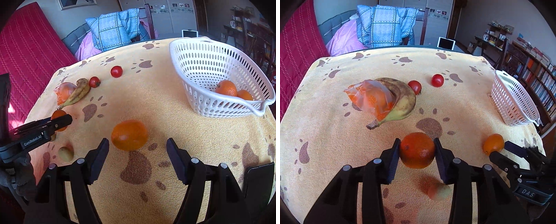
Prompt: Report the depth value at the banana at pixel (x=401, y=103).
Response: Roughly 152 millimeters

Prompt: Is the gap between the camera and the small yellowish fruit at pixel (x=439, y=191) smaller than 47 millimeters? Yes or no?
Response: No

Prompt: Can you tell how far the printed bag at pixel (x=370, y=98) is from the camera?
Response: Roughly 134 millimeters

